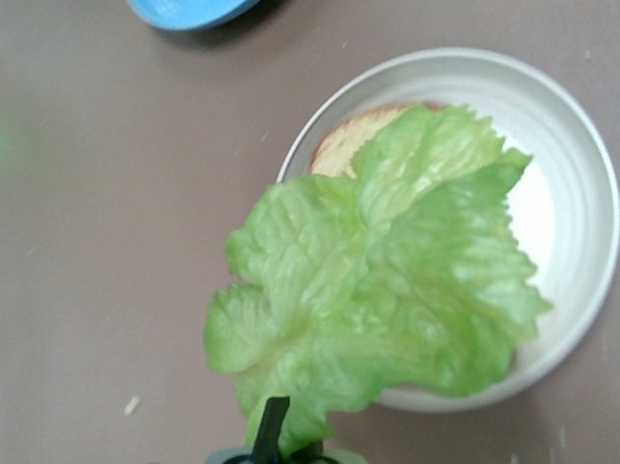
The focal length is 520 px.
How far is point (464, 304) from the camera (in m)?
0.141
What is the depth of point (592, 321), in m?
0.262
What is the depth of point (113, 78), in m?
0.459
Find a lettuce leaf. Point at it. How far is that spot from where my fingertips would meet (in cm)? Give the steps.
Where the fingertips would meet: at (297, 430), depth ≈ 16.4 cm
Lettuce leaf: at (385, 275), depth ≈ 14.6 cm
Forward = object depth − fingertip depth = 14.6 − 16.4 = -1.8 cm
Right of the fingertips ≈ 2.6 cm
Down from the fingertips ≈ -5.1 cm
Straight-line distance = √(forward² + right² + down²) = √((-1.8)² + 2.6² + (-5.1)²) = 6.0 cm
